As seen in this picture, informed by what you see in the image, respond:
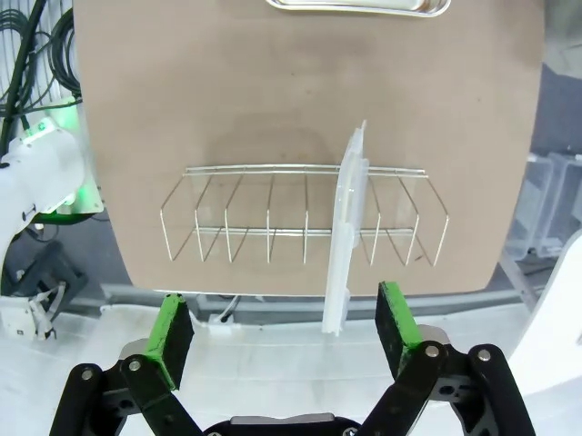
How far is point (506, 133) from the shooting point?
353mm

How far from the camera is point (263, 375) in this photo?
148.1cm

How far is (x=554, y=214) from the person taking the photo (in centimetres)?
129.6

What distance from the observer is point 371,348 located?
1559mm

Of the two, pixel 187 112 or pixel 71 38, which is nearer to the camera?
pixel 187 112

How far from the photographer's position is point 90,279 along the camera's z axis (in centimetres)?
182.1

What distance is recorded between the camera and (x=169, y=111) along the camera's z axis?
1.209 ft

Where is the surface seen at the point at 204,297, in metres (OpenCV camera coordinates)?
(-0.494, 0.403, 1.728)

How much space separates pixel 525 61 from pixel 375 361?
1480mm

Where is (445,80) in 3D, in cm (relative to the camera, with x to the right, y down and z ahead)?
(17.5, -16.7, 33.3)

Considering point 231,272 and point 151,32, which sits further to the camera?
point 231,272

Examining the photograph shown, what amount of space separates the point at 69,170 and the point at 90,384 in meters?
0.581

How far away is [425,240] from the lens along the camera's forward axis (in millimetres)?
429

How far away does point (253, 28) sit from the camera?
32.3cm

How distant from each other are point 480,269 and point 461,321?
1416 millimetres

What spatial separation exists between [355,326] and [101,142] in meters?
1.561

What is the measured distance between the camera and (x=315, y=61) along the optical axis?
0.337m

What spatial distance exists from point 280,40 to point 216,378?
5.031ft

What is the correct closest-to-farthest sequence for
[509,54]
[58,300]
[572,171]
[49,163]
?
[509,54], [49,163], [572,171], [58,300]

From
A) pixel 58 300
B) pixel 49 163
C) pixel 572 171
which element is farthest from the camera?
pixel 58 300

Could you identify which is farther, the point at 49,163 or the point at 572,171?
the point at 572,171

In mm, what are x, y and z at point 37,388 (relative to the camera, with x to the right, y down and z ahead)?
(-1503, 964, 1329)

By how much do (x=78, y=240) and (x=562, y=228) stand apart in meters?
2.721
